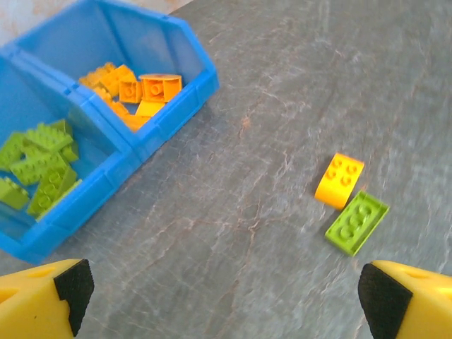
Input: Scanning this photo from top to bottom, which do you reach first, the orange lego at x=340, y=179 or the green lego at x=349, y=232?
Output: the orange lego
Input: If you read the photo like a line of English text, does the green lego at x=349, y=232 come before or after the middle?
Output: after
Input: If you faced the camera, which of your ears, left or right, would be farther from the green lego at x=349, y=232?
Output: right
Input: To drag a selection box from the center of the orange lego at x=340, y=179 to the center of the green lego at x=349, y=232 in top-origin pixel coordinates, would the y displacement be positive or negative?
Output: positive
